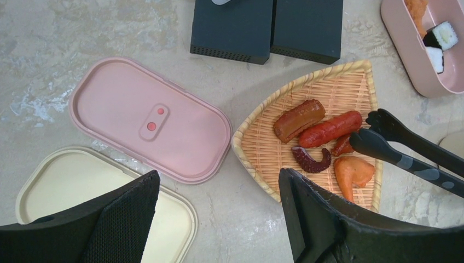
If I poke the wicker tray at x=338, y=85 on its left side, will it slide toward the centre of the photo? no
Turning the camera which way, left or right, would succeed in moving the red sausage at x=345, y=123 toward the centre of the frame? right
